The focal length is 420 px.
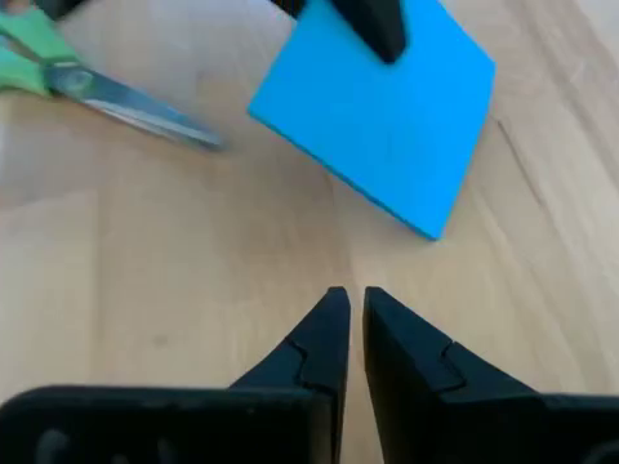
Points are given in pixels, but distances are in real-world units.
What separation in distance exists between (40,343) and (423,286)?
0.15 metres

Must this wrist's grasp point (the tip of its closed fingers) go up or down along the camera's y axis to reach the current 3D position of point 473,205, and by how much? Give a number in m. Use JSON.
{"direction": "up", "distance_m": 0.030}

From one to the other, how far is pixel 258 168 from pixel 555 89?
4.96 inches

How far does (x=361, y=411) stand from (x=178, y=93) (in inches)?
6.49

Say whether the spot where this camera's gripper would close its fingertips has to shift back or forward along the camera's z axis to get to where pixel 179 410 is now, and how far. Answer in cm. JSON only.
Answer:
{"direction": "back", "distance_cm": 7.5}

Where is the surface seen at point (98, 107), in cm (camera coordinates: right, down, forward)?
(-10.2, -6.0, 20.4)

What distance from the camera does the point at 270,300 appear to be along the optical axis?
15.3 cm

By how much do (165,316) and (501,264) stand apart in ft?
0.41

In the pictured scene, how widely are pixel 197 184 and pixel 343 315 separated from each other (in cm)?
11.5

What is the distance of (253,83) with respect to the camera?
0.20 meters

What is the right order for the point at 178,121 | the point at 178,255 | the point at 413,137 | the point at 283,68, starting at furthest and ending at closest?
1. the point at 178,121
2. the point at 178,255
3. the point at 413,137
4. the point at 283,68

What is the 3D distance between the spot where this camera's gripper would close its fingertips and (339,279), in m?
0.04

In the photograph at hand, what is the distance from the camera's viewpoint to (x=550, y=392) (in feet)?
0.41

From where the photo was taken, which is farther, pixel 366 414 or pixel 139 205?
pixel 139 205

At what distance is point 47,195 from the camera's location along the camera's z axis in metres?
0.19

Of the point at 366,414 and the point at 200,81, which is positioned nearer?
the point at 366,414

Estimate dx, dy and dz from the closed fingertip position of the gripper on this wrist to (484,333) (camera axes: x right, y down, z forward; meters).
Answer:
(0.046, 0.013, 0.026)

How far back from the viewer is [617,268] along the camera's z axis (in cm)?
13.6

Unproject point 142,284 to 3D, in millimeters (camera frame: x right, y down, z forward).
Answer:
(-66, 21, 165)

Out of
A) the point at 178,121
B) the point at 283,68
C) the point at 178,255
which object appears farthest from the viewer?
the point at 178,121

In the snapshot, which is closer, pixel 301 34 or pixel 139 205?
pixel 301 34

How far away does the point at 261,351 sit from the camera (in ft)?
0.48

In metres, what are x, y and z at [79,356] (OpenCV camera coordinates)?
(-0.087, 0.047, 0.158)

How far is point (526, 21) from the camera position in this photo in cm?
18.4

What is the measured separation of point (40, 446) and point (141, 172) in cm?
16.7

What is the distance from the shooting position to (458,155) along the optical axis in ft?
0.50

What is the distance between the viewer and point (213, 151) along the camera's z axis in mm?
186
